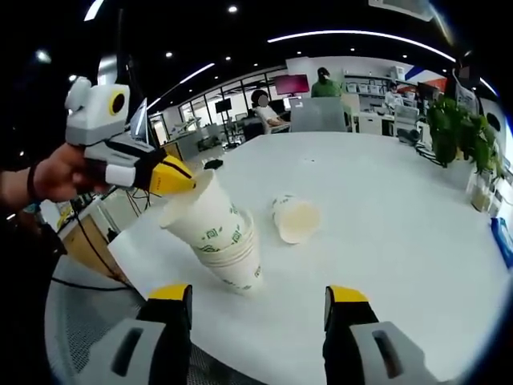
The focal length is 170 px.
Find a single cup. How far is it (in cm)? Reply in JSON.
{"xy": [293, 218], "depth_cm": 26.3}
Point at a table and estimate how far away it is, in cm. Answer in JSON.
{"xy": [385, 184], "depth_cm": 35.2}
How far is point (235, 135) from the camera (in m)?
4.365
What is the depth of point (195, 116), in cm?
478.4
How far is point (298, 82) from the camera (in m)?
2.271
